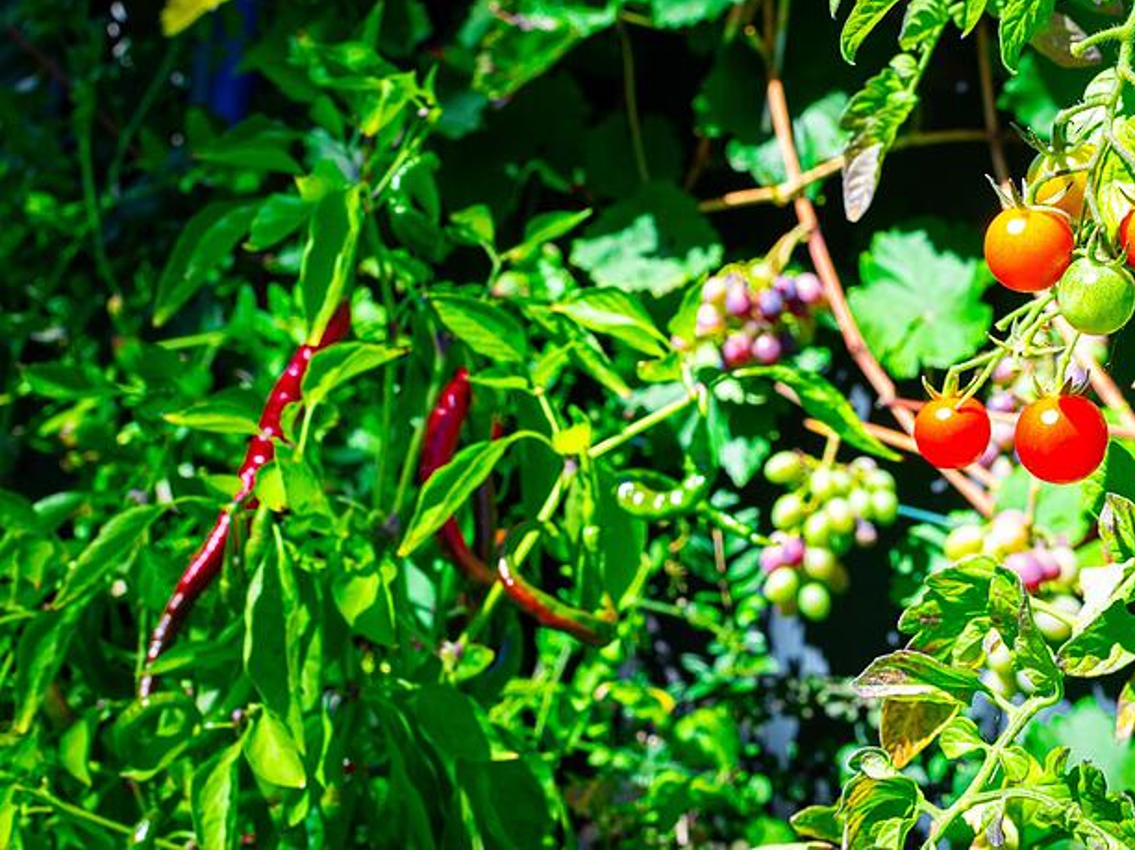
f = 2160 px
In reality, the grape cluster located at <1035, 580> is 0.049 meters wide.
To fit around the red cherry tomato located at <1061, 439>, the fingers should spread 0.025 meters.
Seen from the camera, of the grape cluster located at <1035, 580> and the tomato cluster located at <1080, 302> the further one is the grape cluster.
